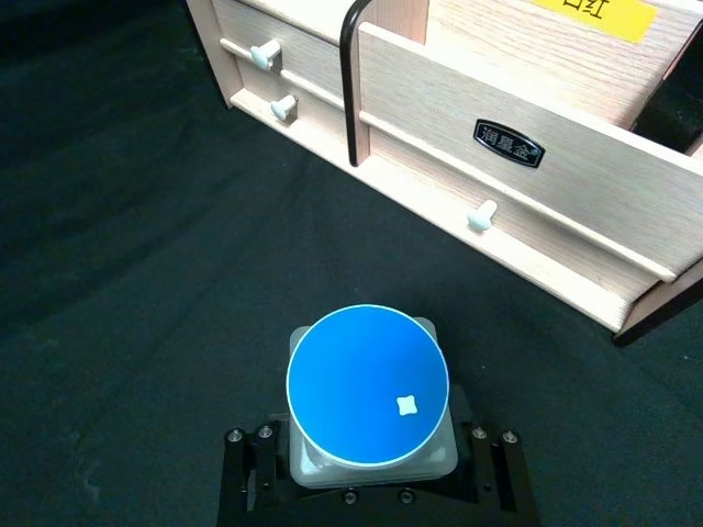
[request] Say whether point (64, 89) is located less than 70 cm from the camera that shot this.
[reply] yes
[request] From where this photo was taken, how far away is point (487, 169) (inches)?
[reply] That's 7.6 in.
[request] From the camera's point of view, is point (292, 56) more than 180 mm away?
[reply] yes
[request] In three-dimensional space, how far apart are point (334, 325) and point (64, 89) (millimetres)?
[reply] Just about 314 mm.
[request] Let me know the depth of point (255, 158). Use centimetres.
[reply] Maybe 27.1 cm.
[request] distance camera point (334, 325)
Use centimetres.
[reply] Looks like 13.6 cm.
